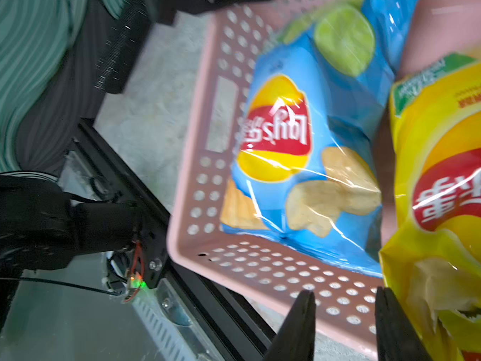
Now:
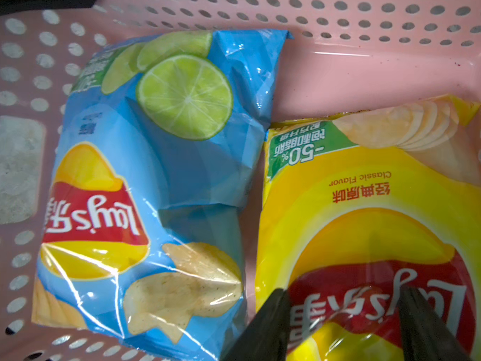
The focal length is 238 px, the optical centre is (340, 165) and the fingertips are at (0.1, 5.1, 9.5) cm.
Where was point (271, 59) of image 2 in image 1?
[409, 10]
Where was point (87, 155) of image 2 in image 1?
[278, 82]
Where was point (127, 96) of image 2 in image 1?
[308, 35]
